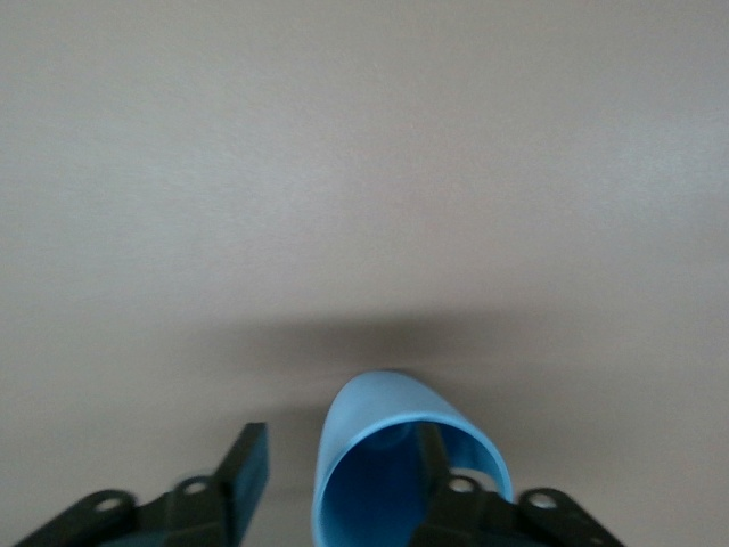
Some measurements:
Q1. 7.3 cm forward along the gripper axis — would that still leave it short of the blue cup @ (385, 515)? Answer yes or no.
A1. no

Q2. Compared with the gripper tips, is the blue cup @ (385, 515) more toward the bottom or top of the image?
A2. bottom

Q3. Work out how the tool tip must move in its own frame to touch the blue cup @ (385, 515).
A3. 1.8 cm right, 4.7 cm down, 2.9 cm forward

